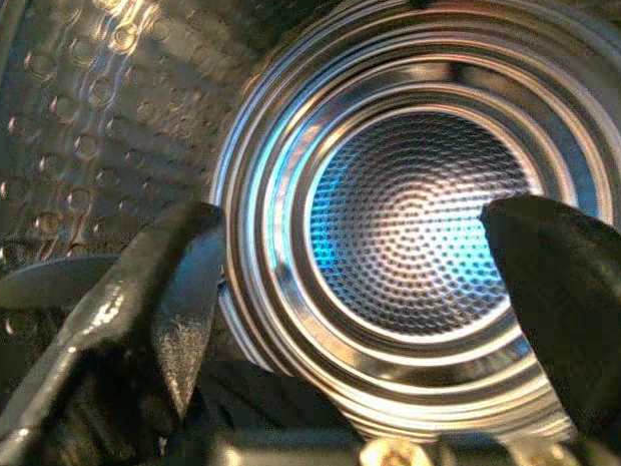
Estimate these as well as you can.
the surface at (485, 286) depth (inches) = 19.8
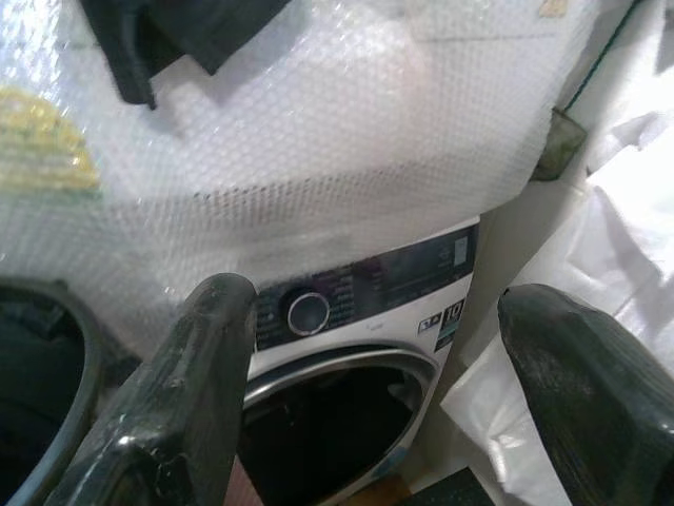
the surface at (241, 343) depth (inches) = 3.4
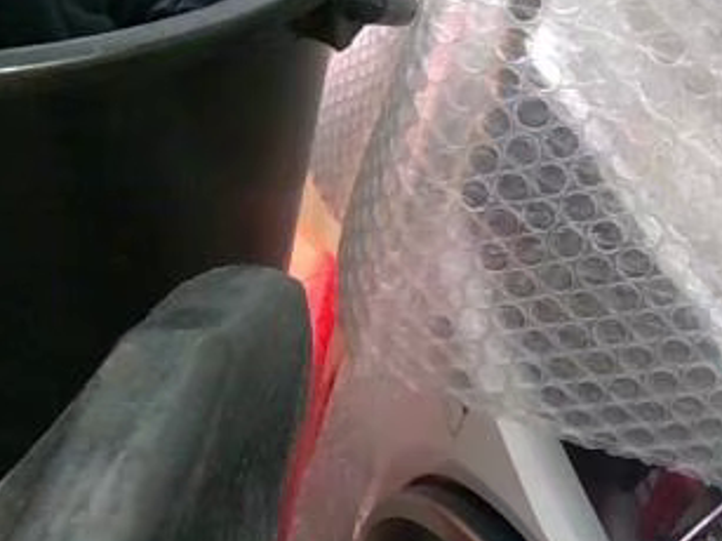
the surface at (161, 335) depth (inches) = 3.0
